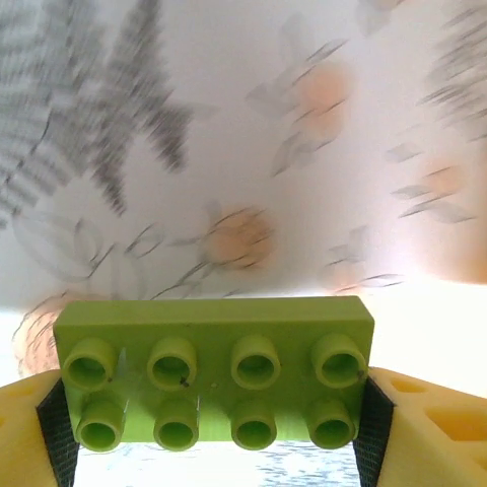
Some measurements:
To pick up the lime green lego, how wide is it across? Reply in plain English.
Around 0.034 m across.
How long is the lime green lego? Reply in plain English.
close to 0.063 m
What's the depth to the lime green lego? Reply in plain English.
It's roughly 0.083 m from the lens.
